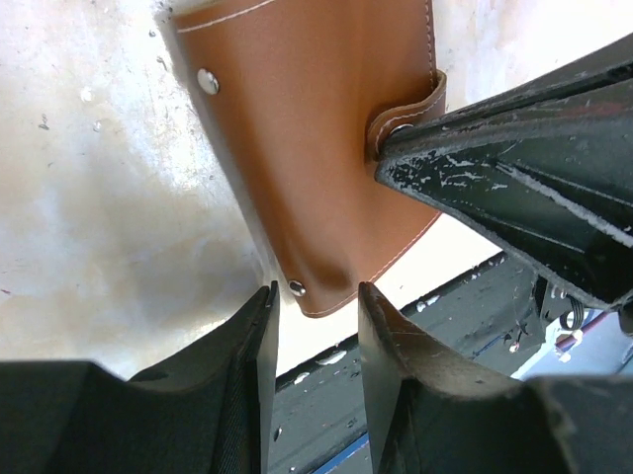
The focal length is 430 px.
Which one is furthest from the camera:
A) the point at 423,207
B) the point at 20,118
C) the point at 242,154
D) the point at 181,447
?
the point at 423,207

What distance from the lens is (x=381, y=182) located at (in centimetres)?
13.8

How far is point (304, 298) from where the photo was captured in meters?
0.149

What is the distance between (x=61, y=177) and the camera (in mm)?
100

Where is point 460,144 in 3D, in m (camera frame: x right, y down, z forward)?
(0.039, -0.025, 0.116)

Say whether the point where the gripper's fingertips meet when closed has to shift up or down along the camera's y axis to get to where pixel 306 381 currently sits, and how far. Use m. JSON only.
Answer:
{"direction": "down", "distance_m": 0.042}

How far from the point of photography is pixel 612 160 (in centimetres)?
10.6

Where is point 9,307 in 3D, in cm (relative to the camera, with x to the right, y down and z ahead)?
(-7.4, 1.7, 10.2)

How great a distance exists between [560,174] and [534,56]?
129 mm

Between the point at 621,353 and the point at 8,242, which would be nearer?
the point at 8,242

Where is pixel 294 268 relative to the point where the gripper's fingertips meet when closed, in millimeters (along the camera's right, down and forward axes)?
(-7, -9, -8)

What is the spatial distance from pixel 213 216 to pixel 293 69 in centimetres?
4.8

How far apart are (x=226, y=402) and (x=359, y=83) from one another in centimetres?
9.8

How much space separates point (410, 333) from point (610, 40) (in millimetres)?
267

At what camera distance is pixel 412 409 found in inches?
2.33

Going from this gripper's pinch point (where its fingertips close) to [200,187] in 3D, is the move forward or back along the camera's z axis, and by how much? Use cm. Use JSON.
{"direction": "back", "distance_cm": 2.6}

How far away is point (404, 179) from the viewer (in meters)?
0.133

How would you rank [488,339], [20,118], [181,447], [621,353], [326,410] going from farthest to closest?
[621,353]
[488,339]
[326,410]
[20,118]
[181,447]

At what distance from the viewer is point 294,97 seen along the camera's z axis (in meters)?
0.116

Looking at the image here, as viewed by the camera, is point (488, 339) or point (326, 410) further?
point (488, 339)

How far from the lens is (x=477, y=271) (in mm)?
248

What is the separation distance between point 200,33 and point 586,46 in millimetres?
238

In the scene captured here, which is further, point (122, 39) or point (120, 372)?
point (120, 372)

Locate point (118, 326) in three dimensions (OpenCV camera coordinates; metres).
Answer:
(-0.057, 0.026, 0.122)

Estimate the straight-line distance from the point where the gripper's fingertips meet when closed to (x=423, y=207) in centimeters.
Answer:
5.5

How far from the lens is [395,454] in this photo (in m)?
0.072
